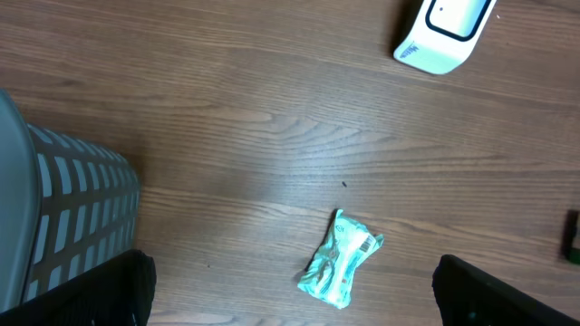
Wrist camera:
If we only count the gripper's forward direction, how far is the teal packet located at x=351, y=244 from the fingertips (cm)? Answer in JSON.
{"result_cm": 23.8}
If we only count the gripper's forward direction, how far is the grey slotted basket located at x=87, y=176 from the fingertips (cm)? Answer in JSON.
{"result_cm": 12.3}
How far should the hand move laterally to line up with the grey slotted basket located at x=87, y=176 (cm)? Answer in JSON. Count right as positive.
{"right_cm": -15.4}
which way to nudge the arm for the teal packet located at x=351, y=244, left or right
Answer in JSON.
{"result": "right"}
